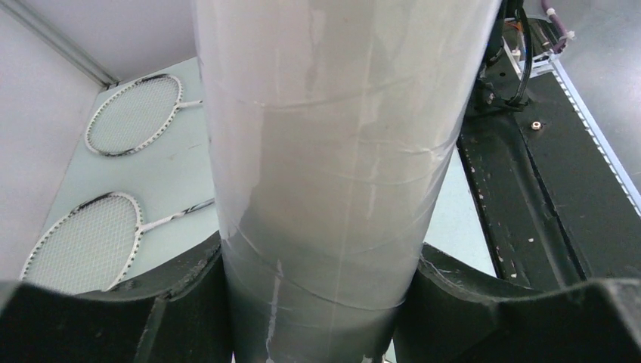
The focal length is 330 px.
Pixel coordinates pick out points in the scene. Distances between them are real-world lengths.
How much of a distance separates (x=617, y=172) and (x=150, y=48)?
33.54 inches

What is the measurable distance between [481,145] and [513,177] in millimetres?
50

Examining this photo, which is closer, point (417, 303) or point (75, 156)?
point (417, 303)

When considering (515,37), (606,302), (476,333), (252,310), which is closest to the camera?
(606,302)

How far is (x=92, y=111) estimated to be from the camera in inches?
28.72

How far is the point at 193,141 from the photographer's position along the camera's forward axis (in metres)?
0.546

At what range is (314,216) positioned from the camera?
6.3cm

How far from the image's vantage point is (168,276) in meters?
0.078

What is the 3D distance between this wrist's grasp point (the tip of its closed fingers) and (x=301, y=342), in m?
0.071

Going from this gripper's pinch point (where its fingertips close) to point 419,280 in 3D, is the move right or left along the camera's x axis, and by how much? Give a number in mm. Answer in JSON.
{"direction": "right", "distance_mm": 28}

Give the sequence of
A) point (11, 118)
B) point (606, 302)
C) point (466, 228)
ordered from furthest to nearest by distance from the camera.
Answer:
1. point (11, 118)
2. point (466, 228)
3. point (606, 302)

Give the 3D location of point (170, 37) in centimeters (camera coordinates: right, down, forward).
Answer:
(-33.8, -32.1, 71.5)

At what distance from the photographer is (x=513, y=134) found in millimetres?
356

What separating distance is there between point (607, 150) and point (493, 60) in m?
0.157

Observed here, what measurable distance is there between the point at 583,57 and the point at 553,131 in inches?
4.57

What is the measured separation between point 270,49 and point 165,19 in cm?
77.7

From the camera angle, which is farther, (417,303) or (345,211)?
(417,303)

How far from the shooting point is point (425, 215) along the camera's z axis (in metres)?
0.075

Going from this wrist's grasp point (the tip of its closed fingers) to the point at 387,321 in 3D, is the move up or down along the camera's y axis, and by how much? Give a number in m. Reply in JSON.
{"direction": "down", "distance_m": 0.020}

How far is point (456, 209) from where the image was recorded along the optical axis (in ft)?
1.124

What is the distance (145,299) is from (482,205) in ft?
1.119

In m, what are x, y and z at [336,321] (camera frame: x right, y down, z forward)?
(0.003, 0.034, 0.079)

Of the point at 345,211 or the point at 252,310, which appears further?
the point at 252,310

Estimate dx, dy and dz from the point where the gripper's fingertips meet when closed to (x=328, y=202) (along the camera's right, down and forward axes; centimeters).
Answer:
(0.3, -1.4, -8.8)

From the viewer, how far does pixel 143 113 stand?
0.636m

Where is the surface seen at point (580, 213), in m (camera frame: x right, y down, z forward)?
(0.237, 0.029, 0.296)

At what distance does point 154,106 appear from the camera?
63.3 centimetres
